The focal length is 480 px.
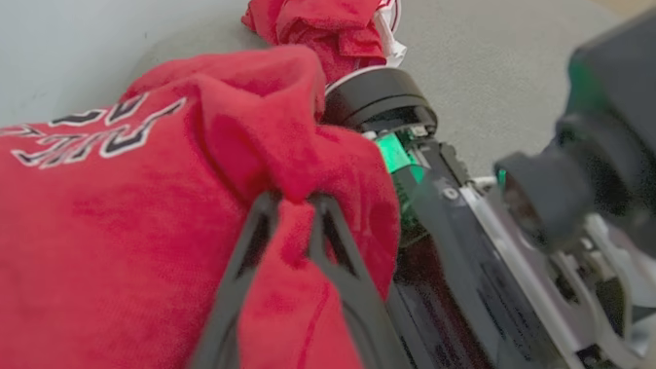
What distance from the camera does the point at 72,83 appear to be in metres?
0.628

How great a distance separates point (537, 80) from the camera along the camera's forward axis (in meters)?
0.665

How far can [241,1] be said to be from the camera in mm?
847

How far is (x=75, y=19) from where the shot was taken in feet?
1.887

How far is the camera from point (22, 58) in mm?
543

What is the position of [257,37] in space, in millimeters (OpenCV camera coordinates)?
(-86, -179, 566)

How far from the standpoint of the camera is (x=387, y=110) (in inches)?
7.10

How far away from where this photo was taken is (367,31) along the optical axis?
1.660ft

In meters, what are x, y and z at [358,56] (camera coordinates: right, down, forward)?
(0.032, -0.136, 0.503)

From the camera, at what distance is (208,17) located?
792 millimetres

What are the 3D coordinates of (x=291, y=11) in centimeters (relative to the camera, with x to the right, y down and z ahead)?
(-3.8, -17.9, 48.0)

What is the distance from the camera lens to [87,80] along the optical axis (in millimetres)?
649
